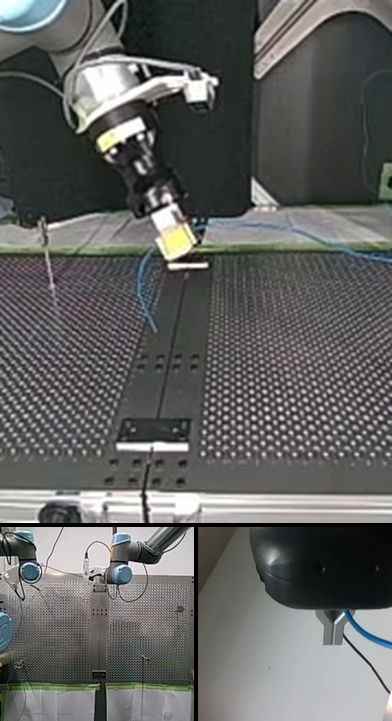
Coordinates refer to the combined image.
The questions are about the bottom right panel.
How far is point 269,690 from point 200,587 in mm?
1367

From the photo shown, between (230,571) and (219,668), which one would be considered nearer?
(219,668)

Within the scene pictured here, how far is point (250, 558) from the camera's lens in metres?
2.101

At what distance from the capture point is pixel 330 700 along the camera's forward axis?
108.4cm

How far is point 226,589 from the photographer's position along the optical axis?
2065mm

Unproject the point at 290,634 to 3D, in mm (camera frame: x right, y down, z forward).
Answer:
(-25, 58, 1420)

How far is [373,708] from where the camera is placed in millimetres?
961

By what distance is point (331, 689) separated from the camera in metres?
1.105

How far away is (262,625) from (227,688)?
0.441m

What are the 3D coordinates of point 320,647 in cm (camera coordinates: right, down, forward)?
(13.1, 12.3, 125.1)

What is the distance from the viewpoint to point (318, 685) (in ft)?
3.797

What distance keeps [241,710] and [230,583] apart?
110.5cm

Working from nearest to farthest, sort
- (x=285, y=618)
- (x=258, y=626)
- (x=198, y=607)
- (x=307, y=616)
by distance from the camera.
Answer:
1. (x=307, y=616)
2. (x=285, y=618)
3. (x=258, y=626)
4. (x=198, y=607)

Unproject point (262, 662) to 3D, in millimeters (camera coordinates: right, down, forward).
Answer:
(-190, 224, 1444)

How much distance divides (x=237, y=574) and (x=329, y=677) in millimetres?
1311

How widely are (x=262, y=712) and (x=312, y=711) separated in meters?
0.299

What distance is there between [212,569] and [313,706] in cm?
170.7

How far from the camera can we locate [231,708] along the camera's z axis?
141.6 centimetres

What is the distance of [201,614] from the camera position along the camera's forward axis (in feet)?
6.869

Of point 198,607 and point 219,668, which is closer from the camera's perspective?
point 219,668

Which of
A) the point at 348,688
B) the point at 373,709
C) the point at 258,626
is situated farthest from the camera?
the point at 258,626

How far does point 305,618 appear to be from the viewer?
1.408m
